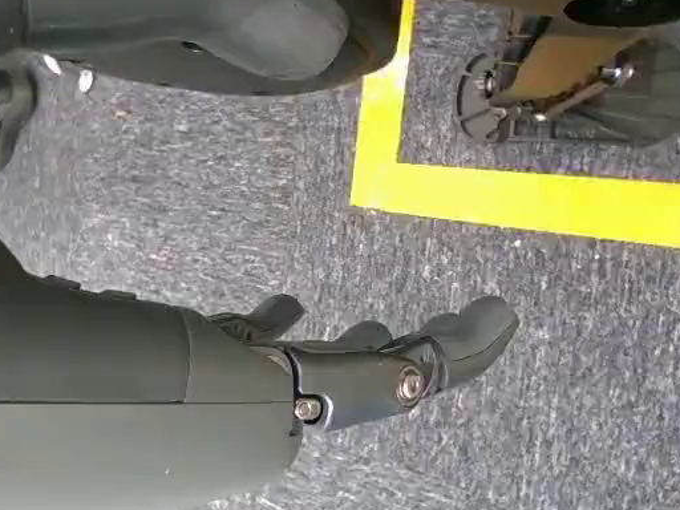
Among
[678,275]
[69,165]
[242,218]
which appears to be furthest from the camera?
[69,165]

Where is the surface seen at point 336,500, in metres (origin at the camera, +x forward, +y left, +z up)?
(0.810, 0.004, -0.346)

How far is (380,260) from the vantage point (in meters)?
0.746

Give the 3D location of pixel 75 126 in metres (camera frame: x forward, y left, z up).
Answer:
(1.110, 0.507, 0.246)

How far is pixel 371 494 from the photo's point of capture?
77.2cm

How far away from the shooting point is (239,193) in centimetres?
88.1

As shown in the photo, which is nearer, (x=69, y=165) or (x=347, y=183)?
(x=347, y=183)

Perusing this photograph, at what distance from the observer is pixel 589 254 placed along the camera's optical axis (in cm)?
59.7

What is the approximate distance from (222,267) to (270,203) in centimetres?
14.3

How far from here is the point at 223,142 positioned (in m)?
0.893

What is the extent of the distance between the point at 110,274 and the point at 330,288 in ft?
1.641

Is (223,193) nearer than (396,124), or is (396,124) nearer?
(396,124)

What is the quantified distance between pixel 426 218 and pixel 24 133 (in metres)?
0.944

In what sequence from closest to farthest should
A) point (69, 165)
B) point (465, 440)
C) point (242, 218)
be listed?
point (465, 440) → point (242, 218) → point (69, 165)

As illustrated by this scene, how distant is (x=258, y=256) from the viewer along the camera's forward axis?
869 millimetres

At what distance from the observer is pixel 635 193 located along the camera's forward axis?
1.874 feet

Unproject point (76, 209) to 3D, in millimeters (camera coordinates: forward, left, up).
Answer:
(1127, 511, 89)

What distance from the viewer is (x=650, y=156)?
563 mm

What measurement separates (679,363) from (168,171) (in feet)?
2.586

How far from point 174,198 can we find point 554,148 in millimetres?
617

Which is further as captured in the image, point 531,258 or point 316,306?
point 316,306

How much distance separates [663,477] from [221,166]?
2.325 ft

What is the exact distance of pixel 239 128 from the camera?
2.861 feet
